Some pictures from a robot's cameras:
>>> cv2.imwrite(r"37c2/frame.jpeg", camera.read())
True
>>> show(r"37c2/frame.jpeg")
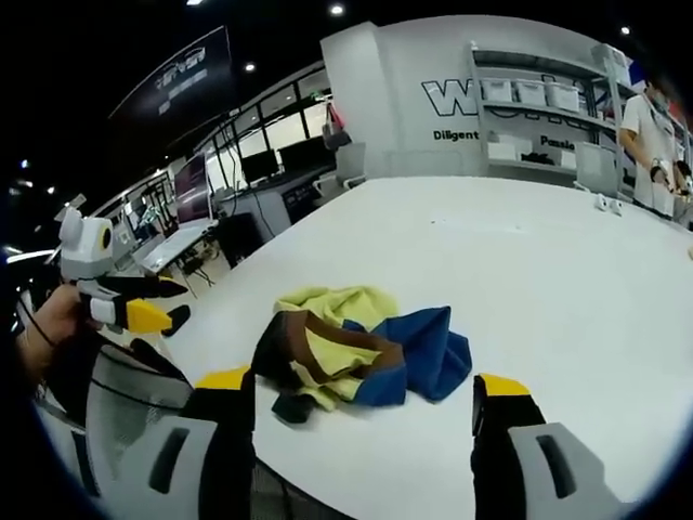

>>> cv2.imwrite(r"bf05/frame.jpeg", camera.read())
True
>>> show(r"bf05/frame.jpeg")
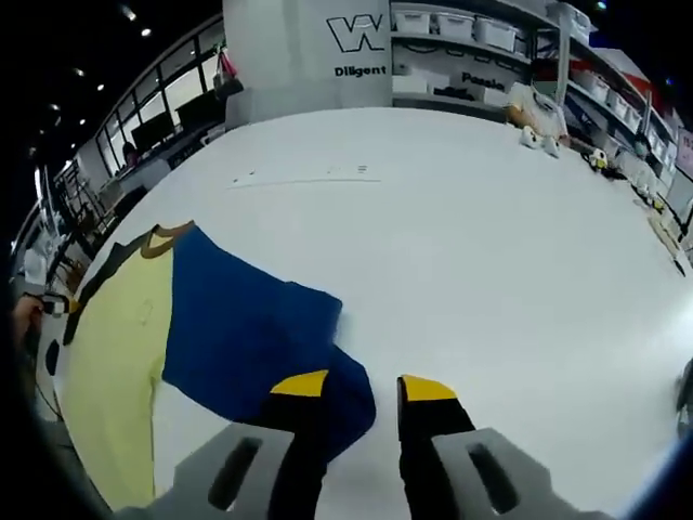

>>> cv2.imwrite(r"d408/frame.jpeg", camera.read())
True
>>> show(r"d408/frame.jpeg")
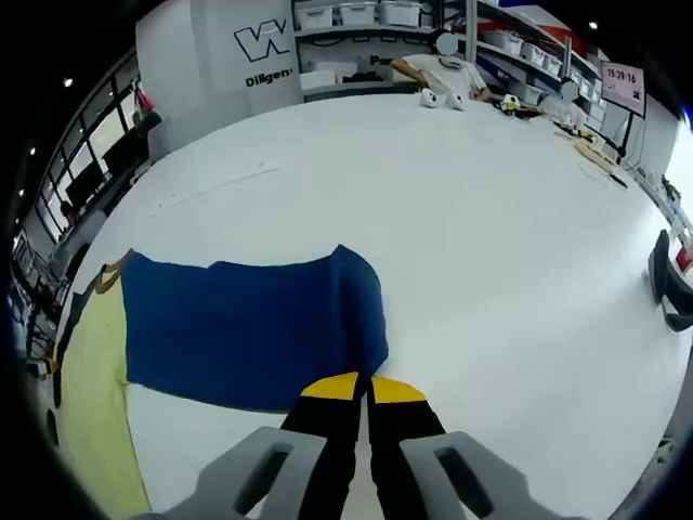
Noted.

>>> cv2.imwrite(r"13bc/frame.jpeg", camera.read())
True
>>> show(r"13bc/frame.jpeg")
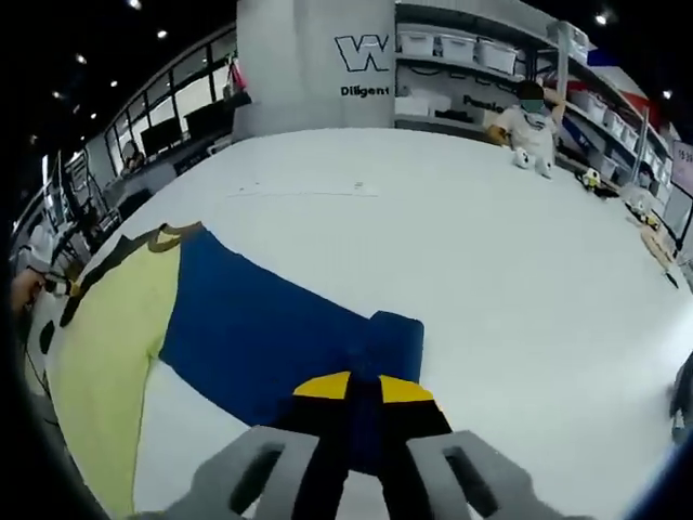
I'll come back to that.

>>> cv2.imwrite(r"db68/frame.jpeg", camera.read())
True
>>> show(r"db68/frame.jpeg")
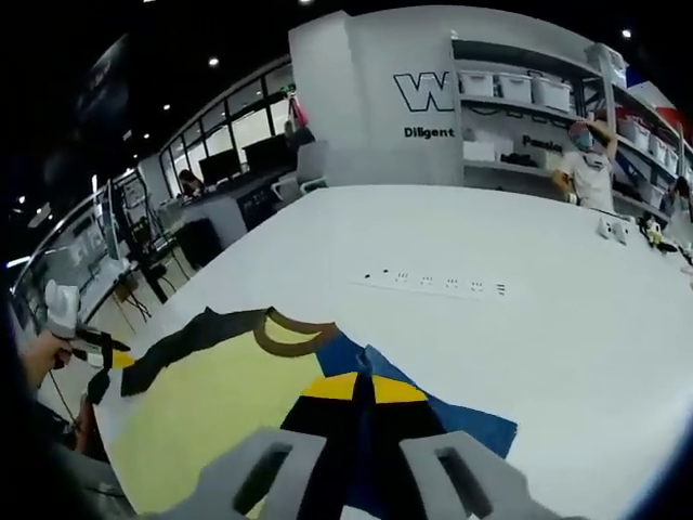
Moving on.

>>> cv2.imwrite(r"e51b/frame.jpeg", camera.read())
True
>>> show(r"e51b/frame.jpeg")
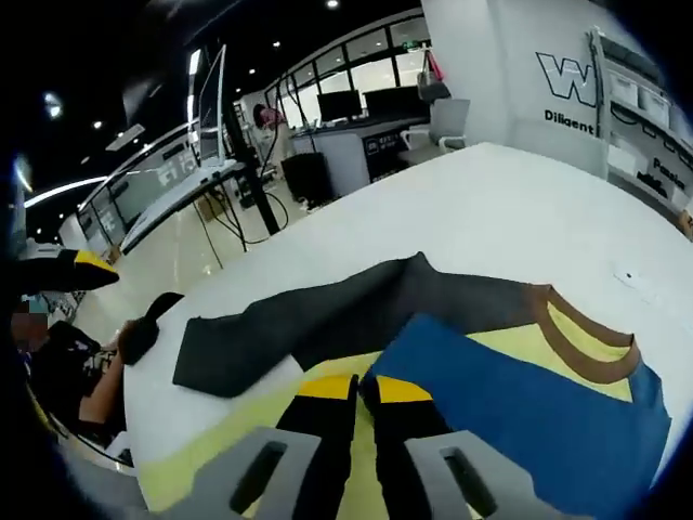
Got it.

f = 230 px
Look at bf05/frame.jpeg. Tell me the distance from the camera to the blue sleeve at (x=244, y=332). ~15.7 cm
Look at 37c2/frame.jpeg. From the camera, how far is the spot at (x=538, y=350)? ~20.6 cm
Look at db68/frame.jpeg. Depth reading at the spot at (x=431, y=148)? ~208.3 cm
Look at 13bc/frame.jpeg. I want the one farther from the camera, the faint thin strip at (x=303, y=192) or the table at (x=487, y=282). the faint thin strip
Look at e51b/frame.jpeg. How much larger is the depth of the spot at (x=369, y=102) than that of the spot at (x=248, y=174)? ~236.4 cm
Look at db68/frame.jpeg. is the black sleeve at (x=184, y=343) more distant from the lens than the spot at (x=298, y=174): no
